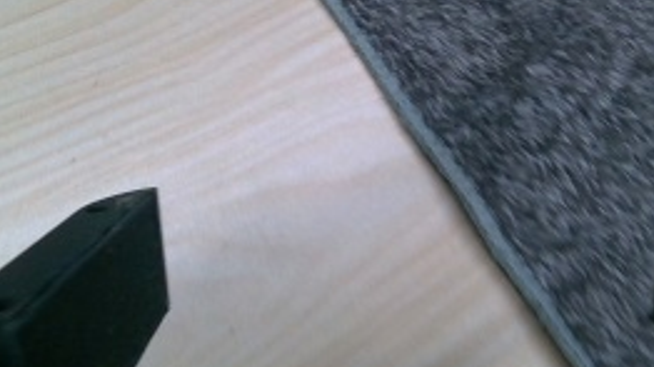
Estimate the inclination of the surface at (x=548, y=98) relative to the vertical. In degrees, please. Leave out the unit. 90
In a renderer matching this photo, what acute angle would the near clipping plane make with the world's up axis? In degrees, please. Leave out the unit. 65
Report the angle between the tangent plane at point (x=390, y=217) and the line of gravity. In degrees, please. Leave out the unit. 90
